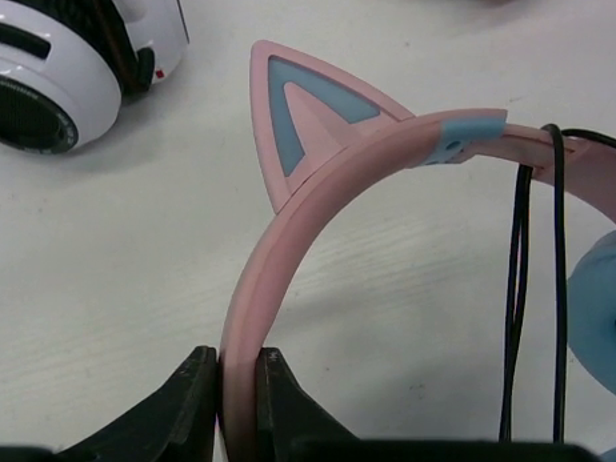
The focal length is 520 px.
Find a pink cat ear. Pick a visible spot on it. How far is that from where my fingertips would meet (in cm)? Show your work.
Where the fingertips would meet: at (236, 358), depth ≈ 14.9 cm
Pink cat ear: at (314, 108), depth ≈ 15.1 cm
Forward = object depth - fingertip depth = 15.1 - 14.9 = 0.2 cm
Right of the fingertips ≈ 2.2 cm
Down from the fingertips ≈ -7.2 cm
Distance = sqrt(forward^2 + right^2 + down^2) = sqrt(0.2^2 + 2.2^2 + (-7.2)^2) = 7.5 cm
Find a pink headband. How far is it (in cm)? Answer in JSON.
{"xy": [331, 135], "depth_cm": 15.1}
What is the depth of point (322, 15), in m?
0.350
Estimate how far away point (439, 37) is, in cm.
35.3
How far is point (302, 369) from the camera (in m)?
0.304
